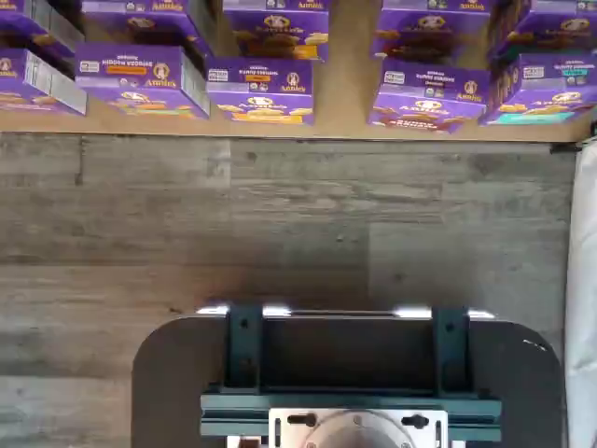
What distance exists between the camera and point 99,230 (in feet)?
3.276

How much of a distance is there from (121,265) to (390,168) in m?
0.503

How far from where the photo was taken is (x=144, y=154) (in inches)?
39.25

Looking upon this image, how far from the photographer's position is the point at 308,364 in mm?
656

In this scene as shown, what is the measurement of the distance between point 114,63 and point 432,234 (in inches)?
22.52

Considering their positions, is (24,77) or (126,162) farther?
(126,162)

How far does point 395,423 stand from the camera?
0.583m

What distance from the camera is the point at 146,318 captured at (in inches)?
39.18

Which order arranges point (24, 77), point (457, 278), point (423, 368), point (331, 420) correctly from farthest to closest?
1. point (457, 278)
2. point (24, 77)
3. point (423, 368)
4. point (331, 420)

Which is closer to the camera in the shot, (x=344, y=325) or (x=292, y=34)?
(x=344, y=325)

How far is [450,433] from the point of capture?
59.6 centimetres

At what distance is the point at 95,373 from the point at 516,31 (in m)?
0.875

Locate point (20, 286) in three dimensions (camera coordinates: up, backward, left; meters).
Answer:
(-0.092, -1.004, 0.506)

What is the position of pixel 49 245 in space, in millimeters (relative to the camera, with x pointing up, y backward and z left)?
(-19, -1001, 454)

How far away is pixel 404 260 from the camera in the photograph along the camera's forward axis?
979mm

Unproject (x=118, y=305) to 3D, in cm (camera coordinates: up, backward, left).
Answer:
(-12.6, -99.7, 33.1)

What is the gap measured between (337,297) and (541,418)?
0.416 meters

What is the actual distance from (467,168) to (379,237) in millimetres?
193

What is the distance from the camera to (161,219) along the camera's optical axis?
0.995 m

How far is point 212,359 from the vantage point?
2.150 ft

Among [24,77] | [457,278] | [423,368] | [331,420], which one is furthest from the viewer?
[457,278]

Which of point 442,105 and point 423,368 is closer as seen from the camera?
point 423,368

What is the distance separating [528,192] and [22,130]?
0.863 meters
